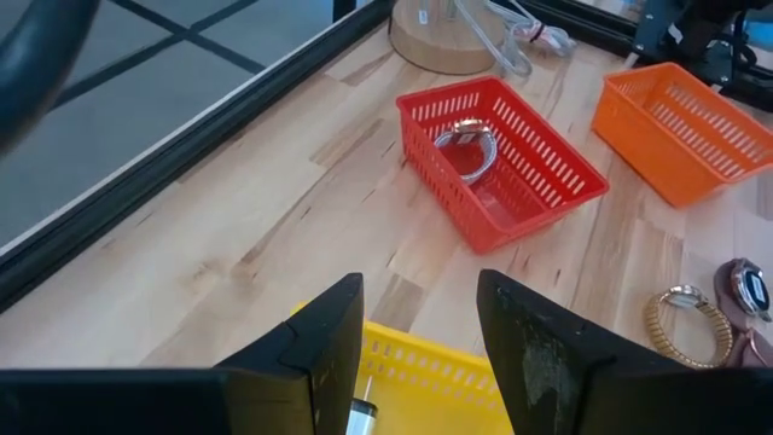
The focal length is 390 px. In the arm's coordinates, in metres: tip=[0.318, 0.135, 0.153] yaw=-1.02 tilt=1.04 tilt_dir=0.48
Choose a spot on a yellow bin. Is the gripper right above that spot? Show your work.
Yellow bin: at (436, 396)
Spot straight below the gripper: (383, 412)
Error right in the picture ≈ 0.034 m
Error up in the picture ≈ 0.013 m
Picture right, in the arm's axes = (cos(yaw), sin(yaw)) = (cos(-1.02), sin(-1.02)) = (0.523, -0.852)
Picture up, in the arm's axes = (-sin(yaw), cos(yaw)) = (0.852, 0.523)
Move = error right · picture right + error up · picture up = 0.034 · (0.523, -0.852) + 0.013 · (0.852, 0.523) = (0.029, -0.022) m
Goal = tip + move = (0.318, 0.135) + (0.029, -0.022) = (0.347, 0.113) m
Distance to move = √(0.029² + (-0.022)²) = 0.036 m
Lined up (within 0.02 m)? 0.036 ≥ 0.02, so no
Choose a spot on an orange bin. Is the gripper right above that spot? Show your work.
Orange bin: at (647, 120)
Spot straight below the gripper: (383, 412)
Error right in the picture ≈ 0.238 m
Error up in the picture ≈ 0.240 m
Picture right, in the arm's axes = (cos(yaw), sin(yaw)) = (cos(-1.02), sin(-1.02)) = (0.523, -0.852)
Picture up, in the arm's axes = (-sin(yaw), cos(yaw)) = (0.852, 0.523)
Move = error right · picture right + error up · picture up = 0.238 · (0.523, -0.852) + 0.240 · (0.852, 0.523) = (0.329, -0.077) m
Goal = tip + move = (0.318, 0.135) + (0.329, -0.077) = (0.647, 0.058) m
Distance to move = √(0.329² + (-0.077)²) = 0.338 m
Lined up (within 0.02 m)? 0.338 ≥ 0.02, so no
